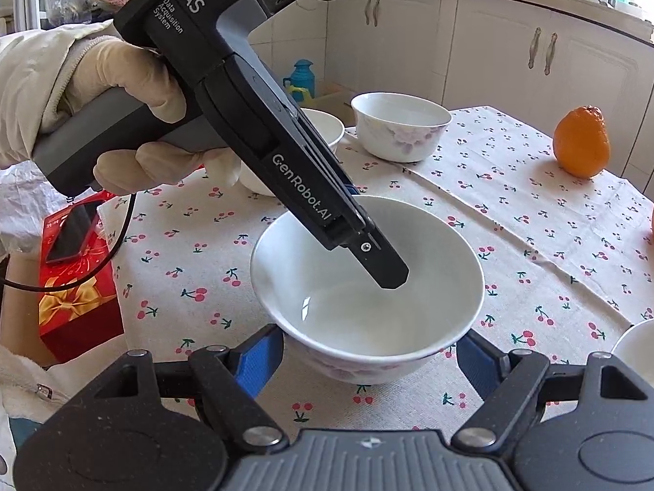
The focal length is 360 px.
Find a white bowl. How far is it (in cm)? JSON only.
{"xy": [403, 129], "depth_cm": 33.3}
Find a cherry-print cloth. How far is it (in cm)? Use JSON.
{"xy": [573, 263], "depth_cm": 28.6}
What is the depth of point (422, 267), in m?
0.181
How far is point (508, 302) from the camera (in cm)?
24.5
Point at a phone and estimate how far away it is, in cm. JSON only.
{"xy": [75, 232], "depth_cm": 44.9}
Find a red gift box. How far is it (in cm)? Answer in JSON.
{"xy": [78, 318], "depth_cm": 33.6}
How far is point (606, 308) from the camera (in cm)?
24.3
